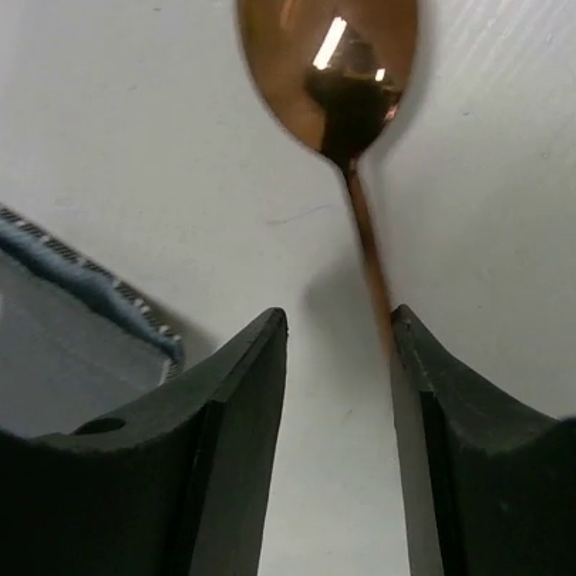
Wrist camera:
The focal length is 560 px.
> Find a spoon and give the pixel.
329,30
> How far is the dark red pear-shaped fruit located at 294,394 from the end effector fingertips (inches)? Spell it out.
no dark red pear-shaped fruit in this image
